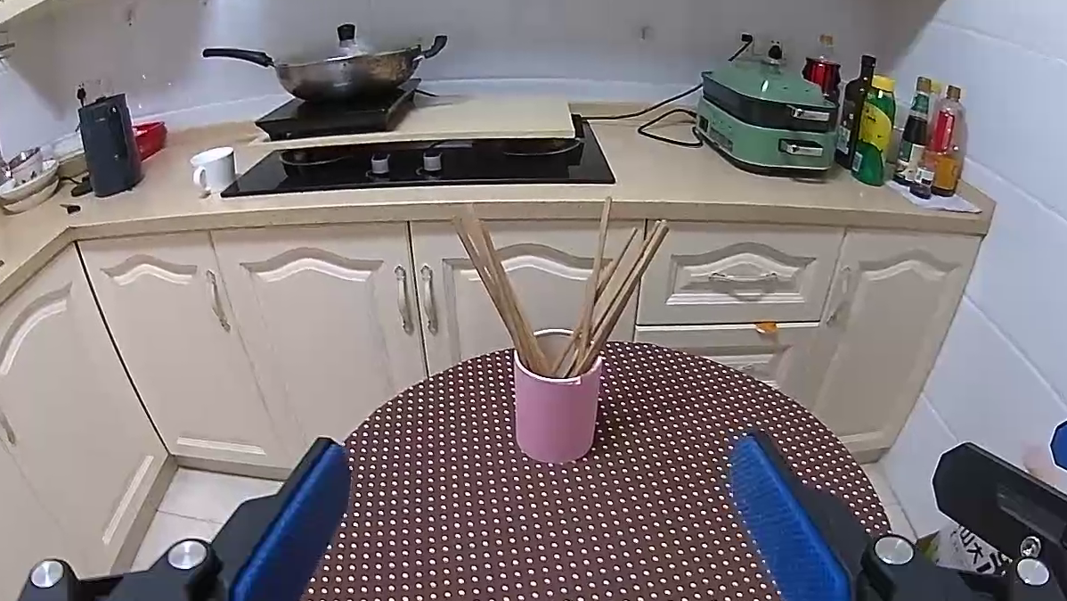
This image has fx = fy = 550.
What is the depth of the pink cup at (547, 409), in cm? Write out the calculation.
Actual size ~ 7.7 cm
Opposite edges: (515, 409), (597, 411)
Size in pixels = sqrt((597 - 515)**2 + (411 - 409)**2) = 82 px
Distance from the camera = focal length * actual size / size in pixels = 550 * 7.7 / 82 = 51.6 cm
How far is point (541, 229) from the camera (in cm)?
92.1
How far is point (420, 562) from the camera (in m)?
0.42
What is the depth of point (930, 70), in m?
1.06
